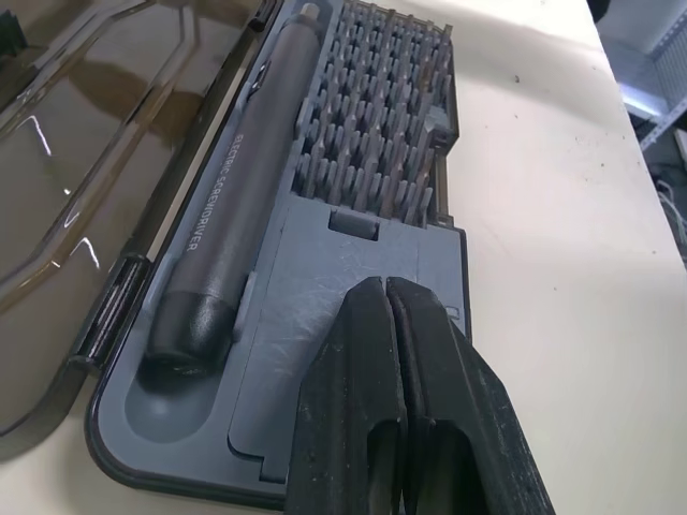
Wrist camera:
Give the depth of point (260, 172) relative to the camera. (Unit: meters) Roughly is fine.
approx. 0.11 metres
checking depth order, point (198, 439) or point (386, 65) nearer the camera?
point (198, 439)
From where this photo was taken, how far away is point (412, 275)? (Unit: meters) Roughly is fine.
approx. 0.11 metres
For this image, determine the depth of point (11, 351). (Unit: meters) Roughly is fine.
approx. 0.09 metres
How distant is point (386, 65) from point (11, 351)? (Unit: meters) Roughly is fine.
approx. 0.15 metres
